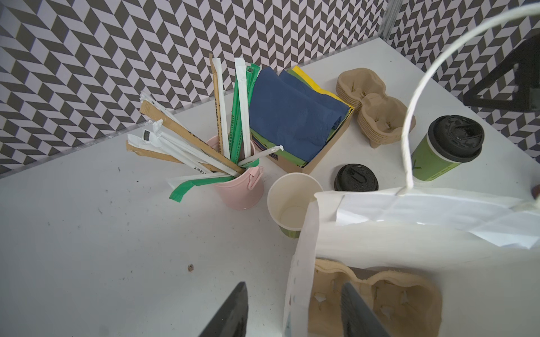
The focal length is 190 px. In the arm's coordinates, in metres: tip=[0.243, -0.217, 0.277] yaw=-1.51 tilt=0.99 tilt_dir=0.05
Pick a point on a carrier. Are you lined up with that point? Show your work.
Carrier: pixel (379, 300)
Spot straight below the gripper: (286, 288)
Gap right in the image ≈ 0.146 m
Gap up in the image ≈ -0.008 m
Image right, in the arm's axes = (cos(yaw), sin(yaw)) = (cos(-1.51), sin(-1.51)) = (0.061, -0.998)
Image up, in the arm's axes = (-sin(yaw), cos(yaw)) = (0.998, 0.061)
Move = gap right × image right + gap up × image up = 0.146 × (0.061, -0.998) + (-0.008) × (0.998, 0.061) = (0.001, -0.146) m
Target = tip + move = (0.243, -0.217) + (0.001, -0.146) = (0.244, -0.363) m
Length of the move = √(0.001² + (-0.146)²) = 0.146 m
Lined up (within 0.02 m)? 0.146 ≥ 0.02, so no
